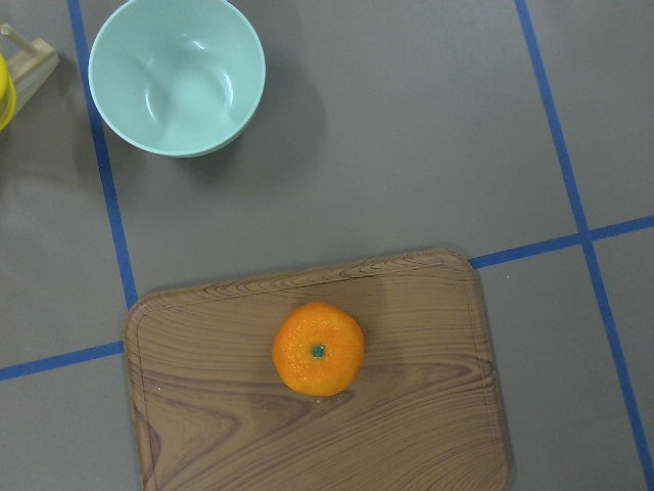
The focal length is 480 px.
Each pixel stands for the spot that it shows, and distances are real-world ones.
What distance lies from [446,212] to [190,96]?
24.6 cm

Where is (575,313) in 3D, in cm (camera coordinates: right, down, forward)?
(21.9, 5.8, 42.0)

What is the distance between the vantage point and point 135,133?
376 mm

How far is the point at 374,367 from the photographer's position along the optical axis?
1.296ft

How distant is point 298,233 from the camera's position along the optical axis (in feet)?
1.358

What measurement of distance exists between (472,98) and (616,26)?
162 mm

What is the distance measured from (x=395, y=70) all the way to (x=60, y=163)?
307 mm

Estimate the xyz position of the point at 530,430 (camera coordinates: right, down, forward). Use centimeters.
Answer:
(17.4, 15.6, 40.6)

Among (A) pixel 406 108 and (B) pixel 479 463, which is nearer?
(B) pixel 479 463

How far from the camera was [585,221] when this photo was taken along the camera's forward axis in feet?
1.407

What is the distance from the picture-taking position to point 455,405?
15.61 inches

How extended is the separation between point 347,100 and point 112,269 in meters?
0.252

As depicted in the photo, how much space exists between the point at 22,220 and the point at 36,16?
0.183 m

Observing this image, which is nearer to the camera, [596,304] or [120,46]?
[120,46]

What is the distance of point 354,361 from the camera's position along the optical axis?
34.8cm

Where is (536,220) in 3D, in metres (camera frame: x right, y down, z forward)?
(0.188, -0.025, 0.426)

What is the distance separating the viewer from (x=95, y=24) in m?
0.422

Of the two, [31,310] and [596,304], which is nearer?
[31,310]

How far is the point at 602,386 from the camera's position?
1.358ft

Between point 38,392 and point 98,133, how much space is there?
222 mm

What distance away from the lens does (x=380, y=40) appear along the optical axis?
0.437m
